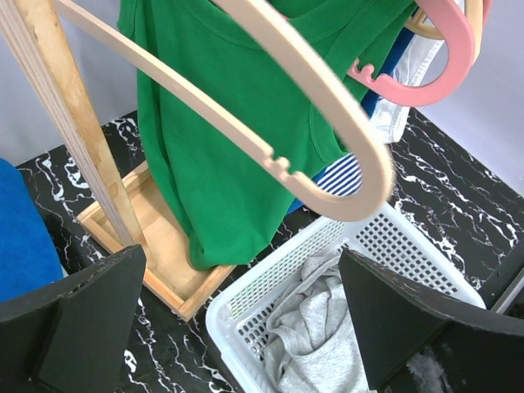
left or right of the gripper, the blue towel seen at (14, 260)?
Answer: left
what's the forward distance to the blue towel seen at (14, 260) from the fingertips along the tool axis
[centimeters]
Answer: 13.5 centimeters
